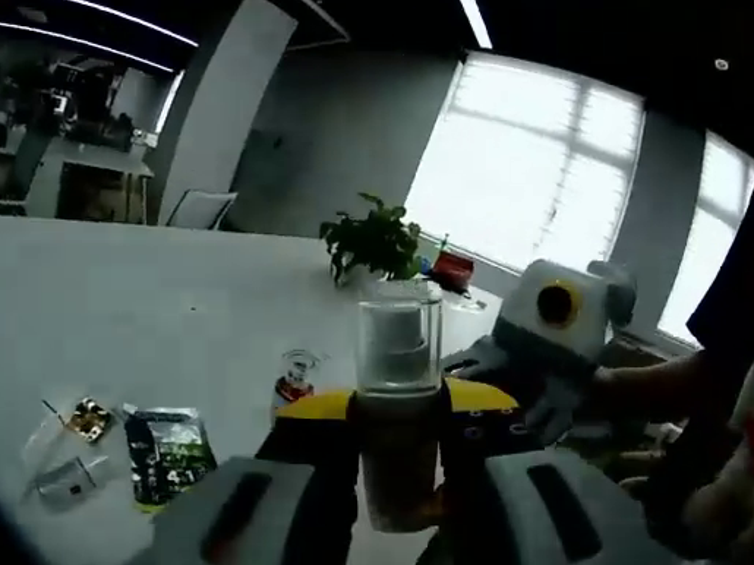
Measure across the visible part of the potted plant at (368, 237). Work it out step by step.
Real size ≈ 35.3 cm
Edges: (326, 241), (419, 233)
Size in the image = sqrt((419 - 326)^2 + (241 - 233)^2) = 93 px
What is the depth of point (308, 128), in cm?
316.4
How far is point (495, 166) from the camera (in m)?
2.453
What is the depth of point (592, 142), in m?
2.090
